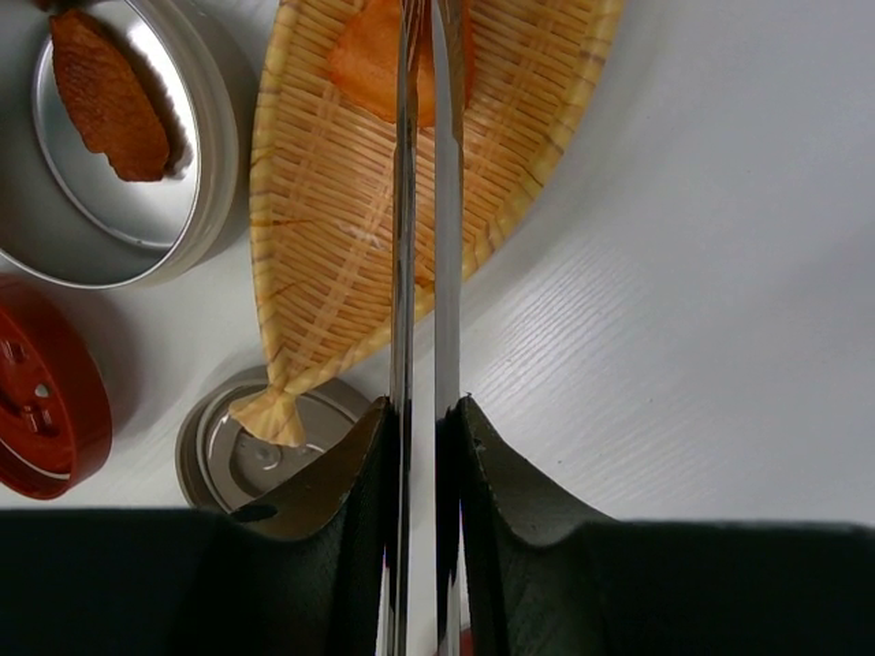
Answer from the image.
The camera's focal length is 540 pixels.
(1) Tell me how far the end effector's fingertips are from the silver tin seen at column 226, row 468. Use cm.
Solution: 18 cm
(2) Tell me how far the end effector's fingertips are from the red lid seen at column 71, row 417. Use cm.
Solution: 18 cm
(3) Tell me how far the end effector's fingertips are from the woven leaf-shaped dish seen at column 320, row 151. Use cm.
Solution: 12 cm
